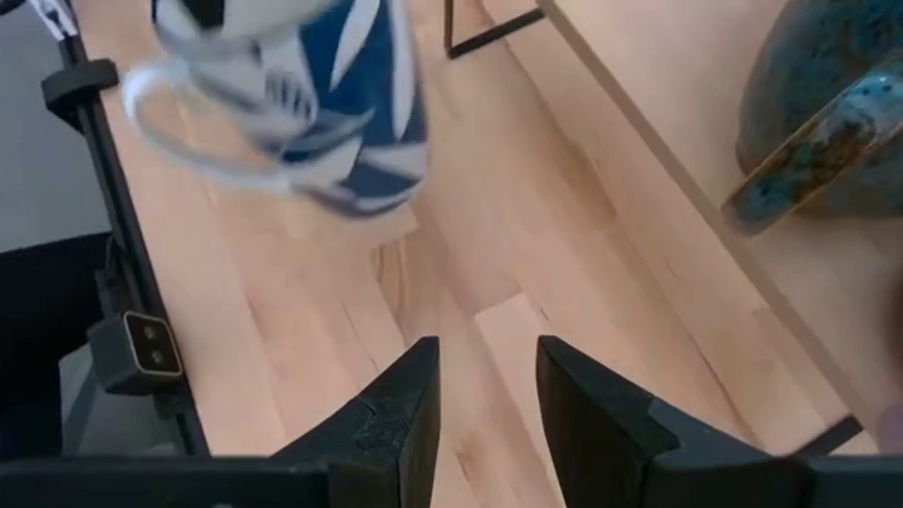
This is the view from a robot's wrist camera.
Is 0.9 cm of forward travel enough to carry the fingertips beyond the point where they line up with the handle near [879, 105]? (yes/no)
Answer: no
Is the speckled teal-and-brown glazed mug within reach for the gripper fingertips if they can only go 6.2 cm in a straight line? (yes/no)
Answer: no
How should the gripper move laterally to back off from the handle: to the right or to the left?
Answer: left
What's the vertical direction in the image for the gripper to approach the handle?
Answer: up
